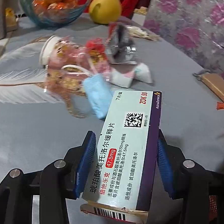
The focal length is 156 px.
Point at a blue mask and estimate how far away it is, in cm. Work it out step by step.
Pixel: (96, 95)
Opposite edges: (88, 101), (112, 90)
Span in the image = sqrt((112 - 88)^2 + (101 - 90)^2) = 26 px
True span: about 3.8 cm
Depth = focal length * true span / span in the image = 156 * 3.8 / 26 = 22.8 cm
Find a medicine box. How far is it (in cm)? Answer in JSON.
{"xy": [124, 150], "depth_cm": 10.2}
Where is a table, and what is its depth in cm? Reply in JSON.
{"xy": [10, 135], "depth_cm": 16.0}
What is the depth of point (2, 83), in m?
0.22
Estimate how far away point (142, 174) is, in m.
0.09
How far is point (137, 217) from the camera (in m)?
0.07
